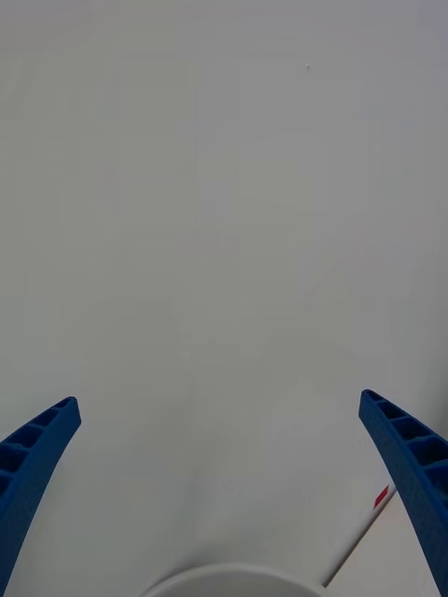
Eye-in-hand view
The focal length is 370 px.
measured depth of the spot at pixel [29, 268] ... 14.9 centimeters.
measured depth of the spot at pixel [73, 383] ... 17.3 centimeters.
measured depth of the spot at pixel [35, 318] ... 15.5 centimeters.
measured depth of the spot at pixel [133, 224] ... 17.5 centimeters.
